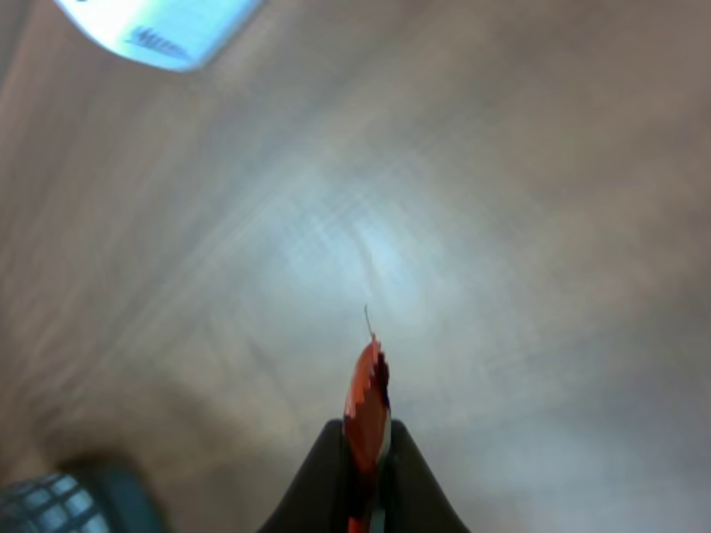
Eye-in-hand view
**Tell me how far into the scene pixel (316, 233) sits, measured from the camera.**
0.281 m

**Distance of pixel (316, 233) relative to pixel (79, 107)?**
0.236 m

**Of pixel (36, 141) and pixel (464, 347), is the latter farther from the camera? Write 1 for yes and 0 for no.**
0

